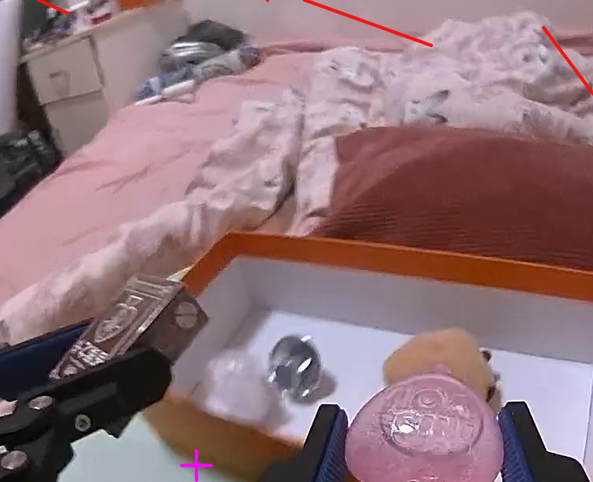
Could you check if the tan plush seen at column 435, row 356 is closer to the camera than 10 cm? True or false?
False.
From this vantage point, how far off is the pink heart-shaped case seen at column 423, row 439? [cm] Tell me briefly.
It's roughly 10.5 cm from the lens.
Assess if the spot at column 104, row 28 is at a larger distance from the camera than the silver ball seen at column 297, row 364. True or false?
True.
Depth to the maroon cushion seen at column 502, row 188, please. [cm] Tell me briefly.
Roughly 29.7 cm.
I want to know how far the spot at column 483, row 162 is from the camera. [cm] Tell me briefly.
It's roughly 31.9 cm from the lens.
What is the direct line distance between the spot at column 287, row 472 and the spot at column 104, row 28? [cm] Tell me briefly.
I get 145.3 cm.
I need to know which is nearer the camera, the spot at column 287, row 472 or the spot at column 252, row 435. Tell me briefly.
The spot at column 287, row 472 is closer to the camera.
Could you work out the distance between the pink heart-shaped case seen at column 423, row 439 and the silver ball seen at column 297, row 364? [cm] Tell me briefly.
Close to 16.5 cm.
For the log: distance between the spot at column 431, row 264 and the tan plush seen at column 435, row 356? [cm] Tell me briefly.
approx 4.9 cm
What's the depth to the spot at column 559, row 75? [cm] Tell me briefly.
Roughly 66.5 cm from the viewpoint.
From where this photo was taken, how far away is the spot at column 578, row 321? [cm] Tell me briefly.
Roughly 21.5 cm.
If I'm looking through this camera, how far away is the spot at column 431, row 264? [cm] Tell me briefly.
It's about 25.1 cm away.
